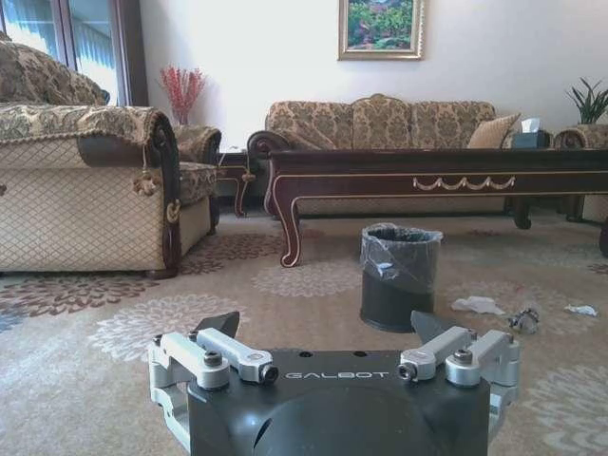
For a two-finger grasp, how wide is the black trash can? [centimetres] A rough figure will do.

19 cm

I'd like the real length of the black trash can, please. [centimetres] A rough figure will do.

33 cm

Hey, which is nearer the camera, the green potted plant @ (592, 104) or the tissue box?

the tissue box

